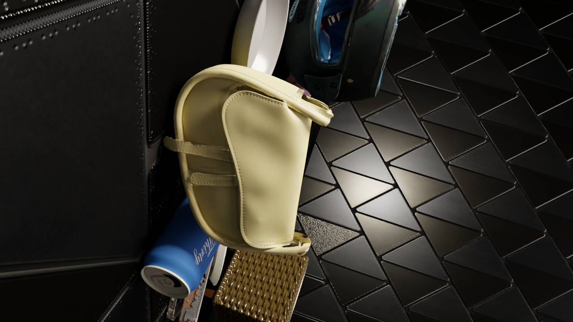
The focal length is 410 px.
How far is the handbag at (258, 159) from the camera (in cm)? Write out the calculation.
Opposite edges: (243, 66), (243, 251)
Actual size: about 23.1 cm
Size in the image = 251 - 66 = 185 px
Depth = focal length * actual size / size in the image = 410 * 23.1 / 185 = 51.2 cm
